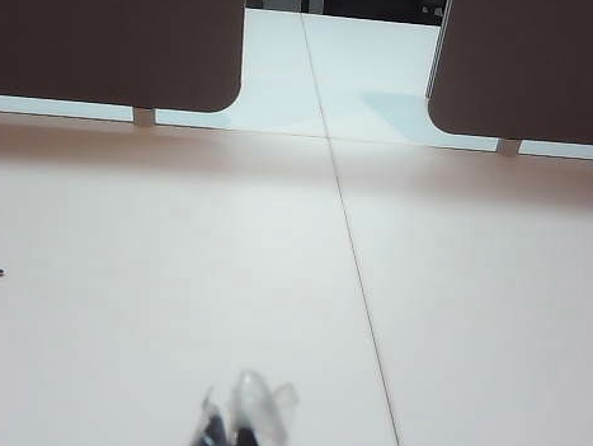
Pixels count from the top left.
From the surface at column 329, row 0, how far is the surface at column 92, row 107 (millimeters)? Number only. 2407
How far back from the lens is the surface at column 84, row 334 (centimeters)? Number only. 33.5
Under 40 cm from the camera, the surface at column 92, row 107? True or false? False.
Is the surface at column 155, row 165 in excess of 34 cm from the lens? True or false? True.
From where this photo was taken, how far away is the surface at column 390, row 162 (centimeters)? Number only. 60.1
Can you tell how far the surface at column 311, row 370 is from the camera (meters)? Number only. 0.328
